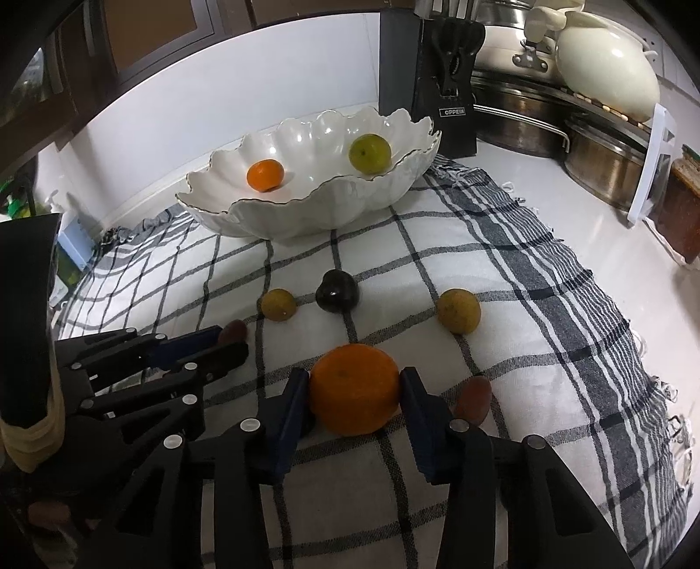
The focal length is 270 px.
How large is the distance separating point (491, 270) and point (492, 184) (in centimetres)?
14.1

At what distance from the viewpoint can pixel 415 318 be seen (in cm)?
16.7

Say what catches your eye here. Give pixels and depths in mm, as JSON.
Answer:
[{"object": "white scalloped bowl", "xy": [306, 201], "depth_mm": 168}, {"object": "reddish fruit", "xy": [472, 398], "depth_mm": 118}]

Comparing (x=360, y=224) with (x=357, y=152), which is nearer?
(x=360, y=224)

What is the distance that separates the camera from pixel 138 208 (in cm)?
35.0

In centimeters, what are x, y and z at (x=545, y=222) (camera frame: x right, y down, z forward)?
(18.9, -7.8, 20.9)

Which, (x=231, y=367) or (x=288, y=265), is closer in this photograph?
(x=231, y=367)

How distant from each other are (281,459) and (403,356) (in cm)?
10.0

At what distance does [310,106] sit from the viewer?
365 millimetres

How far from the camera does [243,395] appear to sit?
0.149 metres

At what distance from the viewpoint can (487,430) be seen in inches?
4.54

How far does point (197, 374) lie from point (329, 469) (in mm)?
81

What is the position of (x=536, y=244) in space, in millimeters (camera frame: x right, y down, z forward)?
(157, -49, 191)

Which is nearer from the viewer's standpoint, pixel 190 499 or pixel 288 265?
pixel 190 499

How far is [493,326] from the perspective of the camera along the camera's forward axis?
15.3 cm

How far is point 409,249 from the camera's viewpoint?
208 millimetres

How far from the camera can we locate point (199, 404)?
9.9 cm

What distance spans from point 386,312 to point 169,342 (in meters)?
0.140
